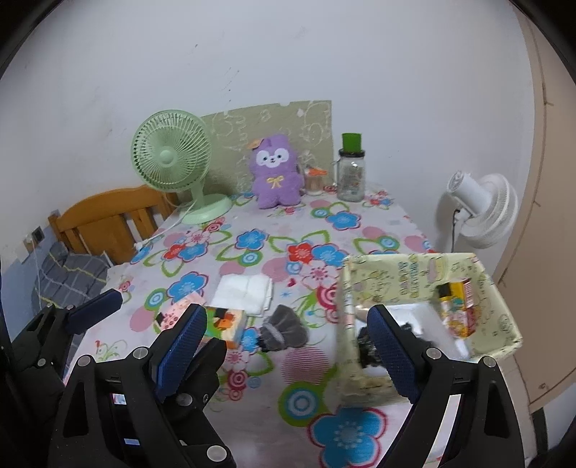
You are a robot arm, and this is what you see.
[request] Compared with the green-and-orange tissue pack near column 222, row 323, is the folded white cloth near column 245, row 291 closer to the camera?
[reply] no
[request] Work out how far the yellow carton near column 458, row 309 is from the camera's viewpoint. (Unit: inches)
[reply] 7.9 in
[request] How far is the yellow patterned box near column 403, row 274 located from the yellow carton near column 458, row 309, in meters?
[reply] 0.088 m
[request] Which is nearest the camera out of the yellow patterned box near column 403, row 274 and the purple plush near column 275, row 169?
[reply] the yellow patterned box
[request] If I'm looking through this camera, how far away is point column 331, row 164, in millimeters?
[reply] 667 mm
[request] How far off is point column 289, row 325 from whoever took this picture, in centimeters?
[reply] 25.5 cm
